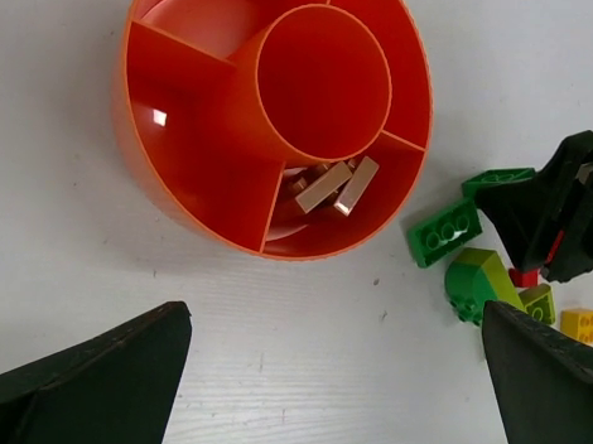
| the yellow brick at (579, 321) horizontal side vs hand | Right. |
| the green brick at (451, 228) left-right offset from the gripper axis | 8.4 centimeters right. |
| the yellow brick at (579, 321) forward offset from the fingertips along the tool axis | 16.4 centimeters. |
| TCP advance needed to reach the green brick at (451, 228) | 17.8 centimeters. |
